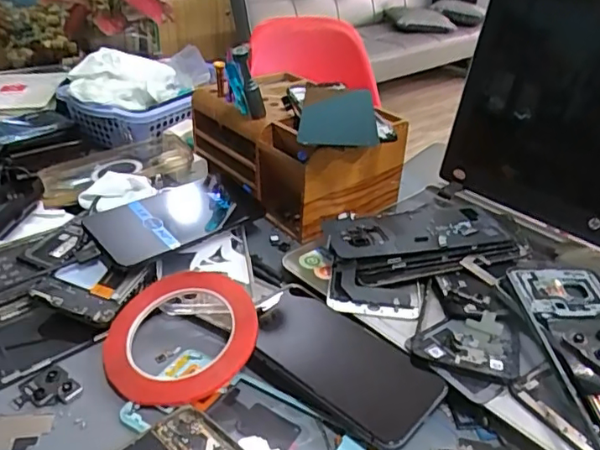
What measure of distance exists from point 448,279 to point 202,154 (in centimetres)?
33.3

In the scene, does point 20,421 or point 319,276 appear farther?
point 319,276

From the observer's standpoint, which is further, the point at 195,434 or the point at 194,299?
the point at 194,299

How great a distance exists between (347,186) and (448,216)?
3.97 inches

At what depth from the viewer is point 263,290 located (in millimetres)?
477

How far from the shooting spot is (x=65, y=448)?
34.9 centimetres

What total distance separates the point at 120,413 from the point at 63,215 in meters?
0.279

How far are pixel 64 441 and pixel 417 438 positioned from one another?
0.227 meters

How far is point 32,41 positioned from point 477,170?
0.891 metres

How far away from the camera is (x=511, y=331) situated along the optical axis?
408 mm

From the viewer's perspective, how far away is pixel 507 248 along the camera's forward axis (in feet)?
1.563

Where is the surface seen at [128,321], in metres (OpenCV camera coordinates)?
(-0.131, 0.074, 0.419)

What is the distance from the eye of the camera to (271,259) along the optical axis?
1.696ft

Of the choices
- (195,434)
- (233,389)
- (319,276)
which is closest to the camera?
(195,434)

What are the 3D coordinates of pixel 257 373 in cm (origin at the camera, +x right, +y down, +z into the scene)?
(-3.0, 10.5, 39.1)

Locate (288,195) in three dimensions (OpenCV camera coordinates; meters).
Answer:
(-0.012, -0.030, 0.555)

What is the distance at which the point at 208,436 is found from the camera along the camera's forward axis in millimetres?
335

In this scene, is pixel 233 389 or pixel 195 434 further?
pixel 233 389

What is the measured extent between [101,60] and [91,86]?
40 mm

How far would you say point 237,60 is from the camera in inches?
19.82

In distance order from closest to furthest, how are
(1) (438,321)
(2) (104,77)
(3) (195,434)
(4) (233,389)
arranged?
(3) (195,434)
(4) (233,389)
(1) (438,321)
(2) (104,77)

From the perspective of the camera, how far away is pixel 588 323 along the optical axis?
1.275 feet

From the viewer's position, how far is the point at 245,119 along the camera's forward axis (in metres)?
0.559
